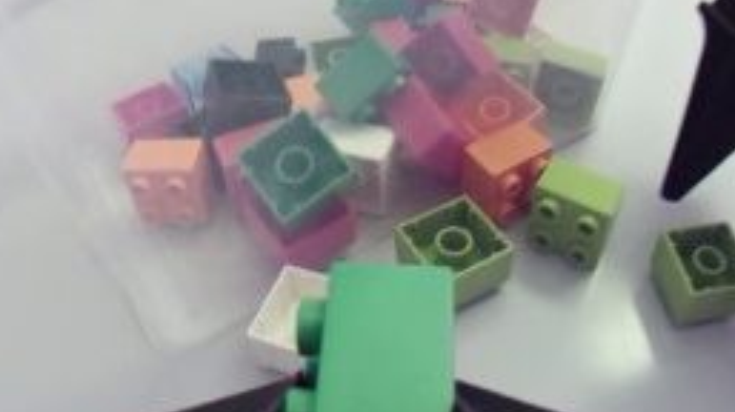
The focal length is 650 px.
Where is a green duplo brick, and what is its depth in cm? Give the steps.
Pixel: (579, 195)
Endpoints: (556, 252), (588, 169)
Span in pixels = sqrt((588 - 556)^2 + (252 - 169)^2) = 89 px
Actual span ≈ 3.4 cm
Distance = focal length * actual span / span in pixels = 650 * 3.4 / 89 = 24.8 cm
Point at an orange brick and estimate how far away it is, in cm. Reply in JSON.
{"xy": [167, 164], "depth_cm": 17.9}
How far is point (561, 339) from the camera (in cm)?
22.6
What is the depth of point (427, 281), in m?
0.10
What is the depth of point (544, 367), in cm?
21.8
